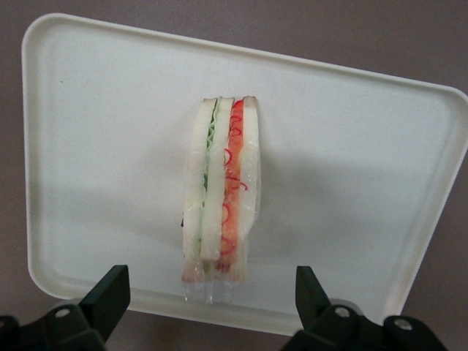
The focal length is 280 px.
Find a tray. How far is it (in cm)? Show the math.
Location: (94, 110)
Endpoints: (25, 149), (435, 225)
Span in the image = √((435 − 25)² + (225 − 149)²) = 417 px
Physical span ≈ 38.3 cm
Distance from the camera = focal length × physical span ÷ span in the image = 280 × 38.3 ÷ 417 = 25.7 cm
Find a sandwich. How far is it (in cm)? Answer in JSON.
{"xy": [222, 190], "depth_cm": 18.2}
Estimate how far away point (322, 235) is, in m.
0.27
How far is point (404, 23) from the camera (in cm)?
22.4
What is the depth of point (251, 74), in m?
0.24
